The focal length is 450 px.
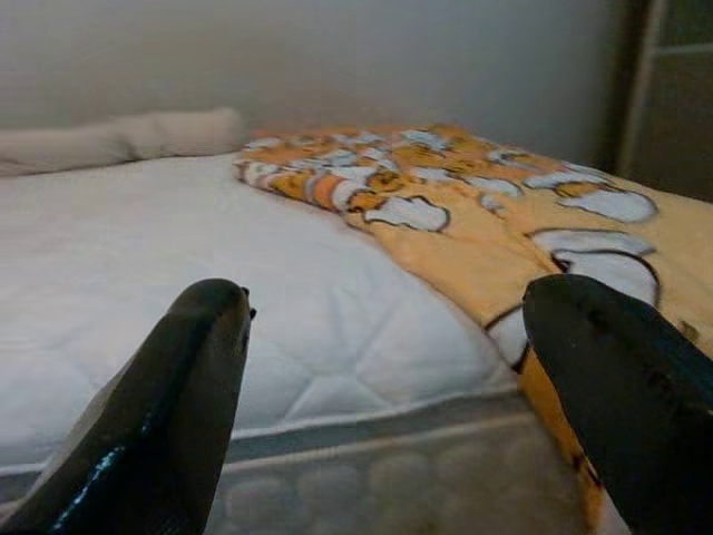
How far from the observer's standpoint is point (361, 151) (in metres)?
1.124

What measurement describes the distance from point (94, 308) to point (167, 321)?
500 millimetres

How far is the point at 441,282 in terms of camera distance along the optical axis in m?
0.482

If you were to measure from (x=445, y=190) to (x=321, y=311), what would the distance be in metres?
0.349

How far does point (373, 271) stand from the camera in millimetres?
529

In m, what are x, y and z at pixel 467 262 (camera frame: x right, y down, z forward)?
(0.121, 0.000, 0.498)

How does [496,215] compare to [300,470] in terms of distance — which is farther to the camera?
[496,215]

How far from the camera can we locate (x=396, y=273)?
521mm

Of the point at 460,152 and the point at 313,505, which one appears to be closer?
the point at 313,505

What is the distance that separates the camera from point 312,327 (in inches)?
17.84

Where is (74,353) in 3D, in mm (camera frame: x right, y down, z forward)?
(-272, 88, 432)

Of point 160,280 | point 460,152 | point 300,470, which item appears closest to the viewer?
point 300,470

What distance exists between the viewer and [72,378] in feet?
1.335

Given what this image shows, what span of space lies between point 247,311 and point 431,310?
0.377 m

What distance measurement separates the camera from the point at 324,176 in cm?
76.8

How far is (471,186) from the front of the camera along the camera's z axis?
0.728 m

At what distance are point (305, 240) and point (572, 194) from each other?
41.6 cm

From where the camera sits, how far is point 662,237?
1.775 ft

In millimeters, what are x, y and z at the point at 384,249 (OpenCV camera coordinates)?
(36, -17, 578)

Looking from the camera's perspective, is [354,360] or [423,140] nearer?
[354,360]

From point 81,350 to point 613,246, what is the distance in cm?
54.4

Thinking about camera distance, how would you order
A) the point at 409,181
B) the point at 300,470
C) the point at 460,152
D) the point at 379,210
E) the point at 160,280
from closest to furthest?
the point at 300,470 → the point at 160,280 → the point at 379,210 → the point at 409,181 → the point at 460,152

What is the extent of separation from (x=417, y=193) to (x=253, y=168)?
1.326 ft
